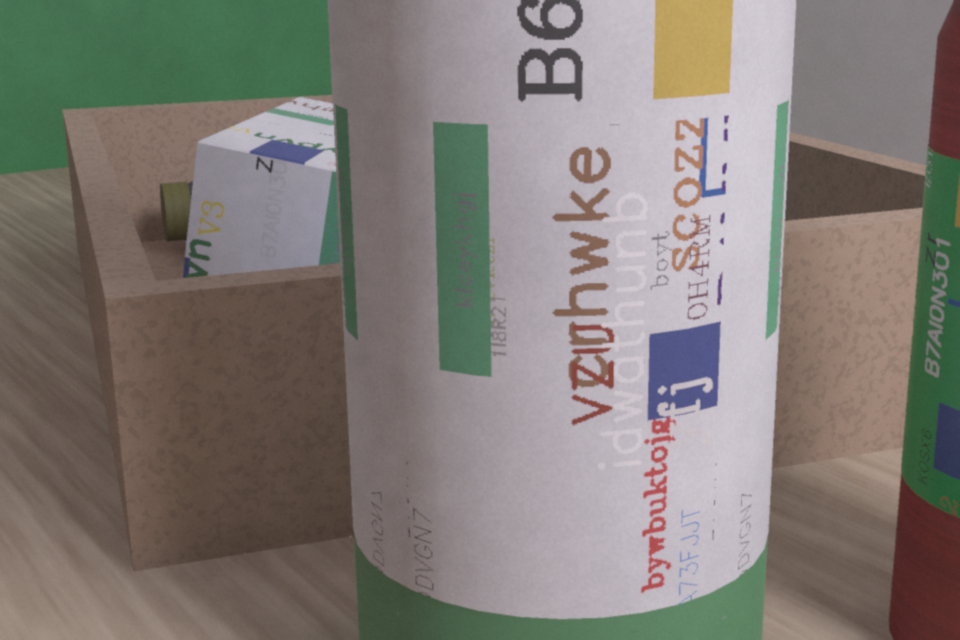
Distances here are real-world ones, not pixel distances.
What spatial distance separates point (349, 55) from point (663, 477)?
3.69 inches

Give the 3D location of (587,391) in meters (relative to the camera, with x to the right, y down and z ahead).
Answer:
(0.019, 0.012, 0.223)

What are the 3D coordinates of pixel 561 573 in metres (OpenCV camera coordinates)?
(0.015, 0.046, 0.233)

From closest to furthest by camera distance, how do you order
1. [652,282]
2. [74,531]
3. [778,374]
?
1. [652,282]
2. [74,531]
3. [778,374]

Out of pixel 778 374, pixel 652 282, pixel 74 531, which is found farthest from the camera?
pixel 778 374

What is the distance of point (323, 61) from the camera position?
1.052 meters

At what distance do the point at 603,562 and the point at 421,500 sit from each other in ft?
0.116

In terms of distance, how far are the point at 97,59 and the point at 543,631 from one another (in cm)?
81.1

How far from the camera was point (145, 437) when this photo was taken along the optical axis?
1.091 ft

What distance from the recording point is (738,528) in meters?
0.246

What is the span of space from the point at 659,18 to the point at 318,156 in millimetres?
285

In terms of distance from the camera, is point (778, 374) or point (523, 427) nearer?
point (523, 427)

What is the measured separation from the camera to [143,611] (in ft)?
1.052

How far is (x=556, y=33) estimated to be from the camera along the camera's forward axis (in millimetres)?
206

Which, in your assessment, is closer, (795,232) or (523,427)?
(523,427)

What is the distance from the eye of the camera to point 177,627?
0.313 meters

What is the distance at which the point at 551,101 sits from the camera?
0.685ft

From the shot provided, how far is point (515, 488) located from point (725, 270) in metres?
0.053

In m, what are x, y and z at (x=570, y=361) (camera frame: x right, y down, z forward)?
(0.016, 0.007, 0.221)

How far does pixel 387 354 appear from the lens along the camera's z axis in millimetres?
237

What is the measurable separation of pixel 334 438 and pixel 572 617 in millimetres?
129

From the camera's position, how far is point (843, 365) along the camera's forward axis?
39.8 centimetres
